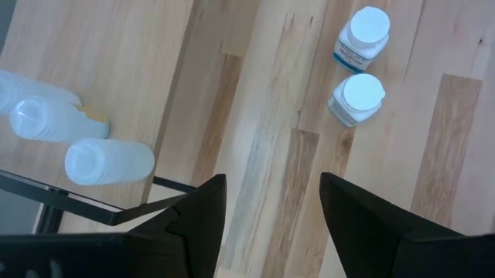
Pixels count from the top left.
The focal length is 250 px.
Sliding the bottle at (363,35) straight sideways out of the frame, which way is the longer trip, right or left?
A: right
B: left
B

Measuring sideways from the white cap at (363,88), which edge of the frame, right or left, could a ruler reach in the shortest distance?
A: right
B: left
A

To centre the bottle at (363,35) in a zoomed-in view, which direction should the image itself be dragged, right or left?
A: right
B: left
B

With col = int(2 * x / width), which index would the white cap at (363,88) get, column 1 or column 0?
A: column 1
B: column 0
A

